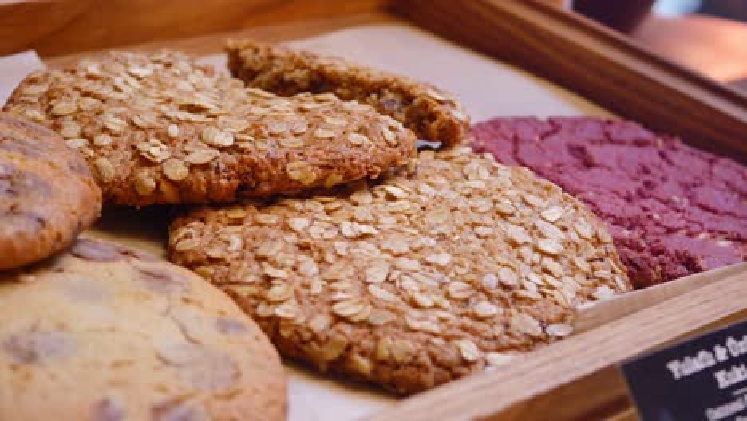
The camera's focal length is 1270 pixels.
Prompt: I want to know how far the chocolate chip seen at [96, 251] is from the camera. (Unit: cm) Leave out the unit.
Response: 28.0

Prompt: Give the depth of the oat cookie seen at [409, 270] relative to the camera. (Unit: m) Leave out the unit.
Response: 0.296

